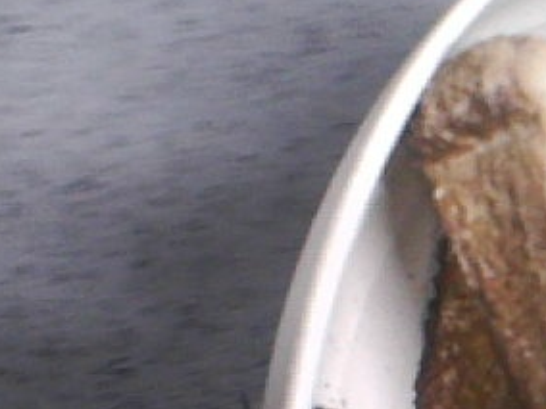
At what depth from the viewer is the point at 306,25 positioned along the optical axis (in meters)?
0.24

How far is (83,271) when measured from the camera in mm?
195

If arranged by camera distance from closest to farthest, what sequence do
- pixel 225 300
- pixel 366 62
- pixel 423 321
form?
pixel 423 321
pixel 225 300
pixel 366 62

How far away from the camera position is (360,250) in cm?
14.5

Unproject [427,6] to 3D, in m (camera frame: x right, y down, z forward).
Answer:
(0.042, -0.053, 0.260)

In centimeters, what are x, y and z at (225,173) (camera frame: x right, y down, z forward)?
(-1.1, -0.7, 21.7)

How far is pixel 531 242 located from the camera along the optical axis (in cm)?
13.0

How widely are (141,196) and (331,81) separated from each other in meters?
0.06

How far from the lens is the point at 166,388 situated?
20.0 cm

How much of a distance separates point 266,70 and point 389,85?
101 mm

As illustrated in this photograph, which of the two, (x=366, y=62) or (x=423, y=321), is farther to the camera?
(x=366, y=62)

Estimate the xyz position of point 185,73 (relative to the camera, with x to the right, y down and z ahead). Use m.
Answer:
(-0.020, -0.030, 0.216)

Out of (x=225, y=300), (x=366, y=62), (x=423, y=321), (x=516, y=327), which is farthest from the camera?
(x=366, y=62)

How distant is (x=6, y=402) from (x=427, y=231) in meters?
0.09

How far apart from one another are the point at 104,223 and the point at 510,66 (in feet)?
0.33

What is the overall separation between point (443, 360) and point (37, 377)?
0.276 ft

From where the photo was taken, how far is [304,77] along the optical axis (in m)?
0.23

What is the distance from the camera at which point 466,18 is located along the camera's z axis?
0.445ft

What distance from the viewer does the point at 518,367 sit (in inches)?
5.24

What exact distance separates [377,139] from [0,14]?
0.11 meters

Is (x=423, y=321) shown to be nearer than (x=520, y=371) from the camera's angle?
No

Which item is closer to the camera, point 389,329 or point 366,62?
point 389,329

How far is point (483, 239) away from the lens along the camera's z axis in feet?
0.44
